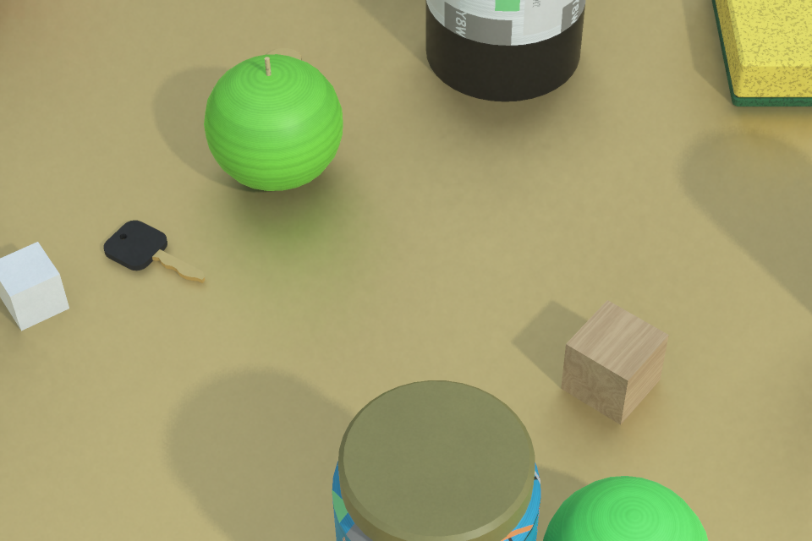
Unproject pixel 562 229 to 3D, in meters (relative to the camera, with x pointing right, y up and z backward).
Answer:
(0.079, 0.021, -0.746)

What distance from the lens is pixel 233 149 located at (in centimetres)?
72.8

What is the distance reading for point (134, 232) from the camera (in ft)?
2.438

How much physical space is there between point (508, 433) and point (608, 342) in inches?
5.41

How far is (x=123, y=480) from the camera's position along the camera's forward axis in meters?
0.649

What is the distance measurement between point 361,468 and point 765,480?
0.214m

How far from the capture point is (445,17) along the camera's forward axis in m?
0.786

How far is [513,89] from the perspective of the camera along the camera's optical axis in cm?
80.4

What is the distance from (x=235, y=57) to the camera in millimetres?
838

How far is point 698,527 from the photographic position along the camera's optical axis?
1.863ft

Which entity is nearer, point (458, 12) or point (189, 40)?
point (458, 12)

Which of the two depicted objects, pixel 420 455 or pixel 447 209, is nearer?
pixel 420 455

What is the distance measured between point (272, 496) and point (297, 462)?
0.020 meters

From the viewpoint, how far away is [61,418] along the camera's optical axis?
67.2 cm

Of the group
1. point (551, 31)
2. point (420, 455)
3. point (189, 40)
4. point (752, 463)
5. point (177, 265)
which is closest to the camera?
point (420, 455)

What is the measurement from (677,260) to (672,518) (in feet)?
0.660

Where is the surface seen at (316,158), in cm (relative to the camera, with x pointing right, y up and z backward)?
(-4.5, 5.6, -73.5)
